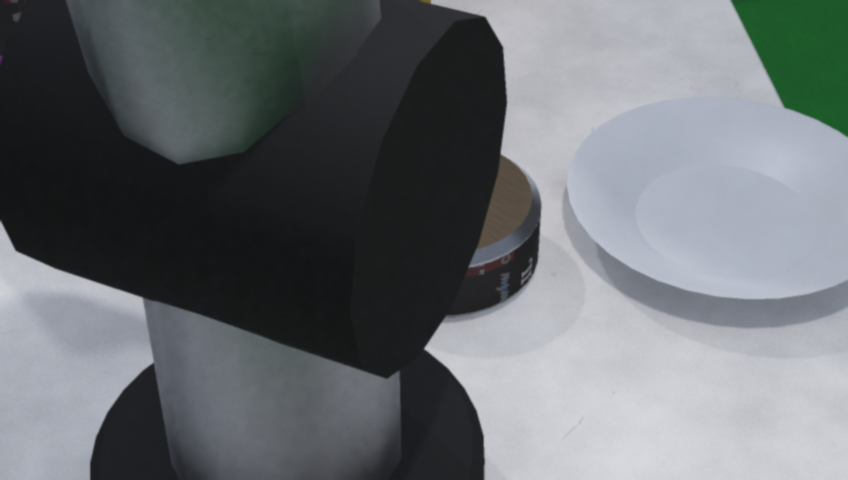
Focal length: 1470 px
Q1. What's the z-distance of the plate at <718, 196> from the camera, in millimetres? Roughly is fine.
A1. 663 mm

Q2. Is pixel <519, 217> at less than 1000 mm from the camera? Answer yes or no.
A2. yes

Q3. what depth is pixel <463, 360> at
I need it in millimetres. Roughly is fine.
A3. 590 mm

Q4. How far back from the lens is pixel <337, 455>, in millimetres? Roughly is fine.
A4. 464 mm

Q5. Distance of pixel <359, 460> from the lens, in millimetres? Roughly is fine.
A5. 473 mm

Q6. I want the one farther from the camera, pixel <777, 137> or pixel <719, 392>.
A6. pixel <777, 137>

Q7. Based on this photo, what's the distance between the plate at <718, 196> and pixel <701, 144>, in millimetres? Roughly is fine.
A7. 33 mm

